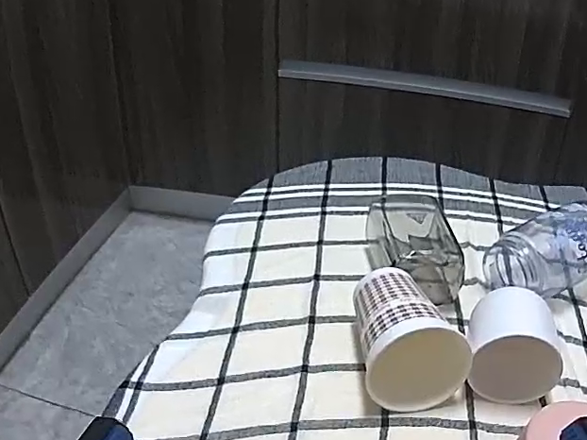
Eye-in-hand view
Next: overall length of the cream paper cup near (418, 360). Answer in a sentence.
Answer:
The longest visible dimension of the cream paper cup near (418, 360) is 101 millimetres.
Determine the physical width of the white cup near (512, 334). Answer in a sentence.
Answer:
The width across the white cup near (512, 334) works out to 61 millimetres.
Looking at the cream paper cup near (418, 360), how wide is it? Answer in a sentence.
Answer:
The cream paper cup near (418, 360) measures 64 millimetres across.
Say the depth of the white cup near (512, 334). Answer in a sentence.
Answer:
The picture puts the white cup near (512, 334) at a depth of 370 millimetres.
